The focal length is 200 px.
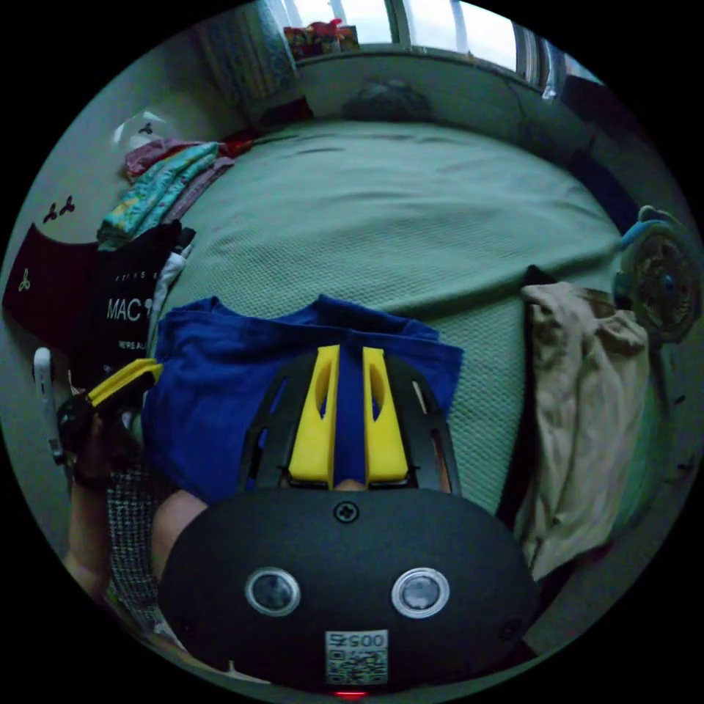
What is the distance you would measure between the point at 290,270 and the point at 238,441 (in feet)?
0.802

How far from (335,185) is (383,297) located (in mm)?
309

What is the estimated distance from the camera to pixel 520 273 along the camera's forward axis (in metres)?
0.209

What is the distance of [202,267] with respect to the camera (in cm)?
30.7

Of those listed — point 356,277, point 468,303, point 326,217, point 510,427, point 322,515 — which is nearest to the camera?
point 322,515

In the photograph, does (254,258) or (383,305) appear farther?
(254,258)

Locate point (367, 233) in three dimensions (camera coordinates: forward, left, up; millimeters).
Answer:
(282, -18, 189)

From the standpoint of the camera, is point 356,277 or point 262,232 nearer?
point 356,277

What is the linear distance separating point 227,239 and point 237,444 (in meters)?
0.372

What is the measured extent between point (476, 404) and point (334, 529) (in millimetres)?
208

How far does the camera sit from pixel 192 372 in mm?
244

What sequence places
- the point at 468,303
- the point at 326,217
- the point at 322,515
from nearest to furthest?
1. the point at 322,515
2. the point at 468,303
3. the point at 326,217

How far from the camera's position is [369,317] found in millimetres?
221

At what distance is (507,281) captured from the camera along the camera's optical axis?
0.213m

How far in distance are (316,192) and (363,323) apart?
1.084ft

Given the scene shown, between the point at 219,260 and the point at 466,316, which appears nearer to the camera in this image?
the point at 466,316

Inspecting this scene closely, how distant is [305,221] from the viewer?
306mm

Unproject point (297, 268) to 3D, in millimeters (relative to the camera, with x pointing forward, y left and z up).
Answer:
(278, 85, 130)

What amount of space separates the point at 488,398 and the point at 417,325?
115mm

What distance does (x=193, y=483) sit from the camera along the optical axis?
0.671 feet

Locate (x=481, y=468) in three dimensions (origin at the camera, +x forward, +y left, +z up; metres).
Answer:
(0.176, -0.135, -0.119)

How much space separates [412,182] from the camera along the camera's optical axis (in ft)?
1.063

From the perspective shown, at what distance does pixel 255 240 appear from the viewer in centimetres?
30.7
